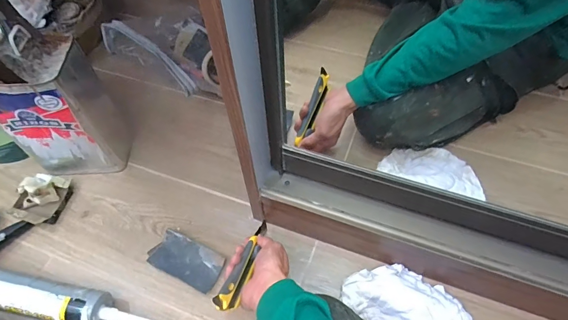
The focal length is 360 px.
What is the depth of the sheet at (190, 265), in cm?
59.0
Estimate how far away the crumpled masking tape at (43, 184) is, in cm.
64.9
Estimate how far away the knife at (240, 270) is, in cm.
53.1
